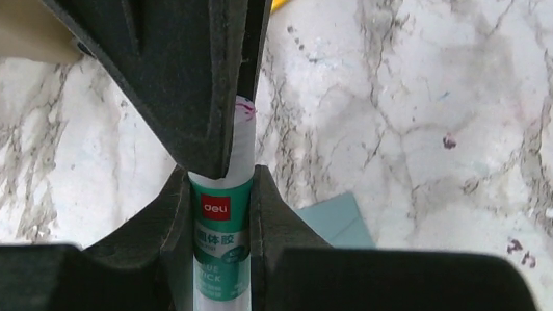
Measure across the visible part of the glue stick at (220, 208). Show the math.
Physical size ≈ 1.3 cm
Endpoints: (194, 208), (248, 210)
Size in pixels = √((248 - 194)² + (210 - 208)²) = 54 px
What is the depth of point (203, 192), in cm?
11.6
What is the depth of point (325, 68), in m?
0.337
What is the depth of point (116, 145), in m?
0.371
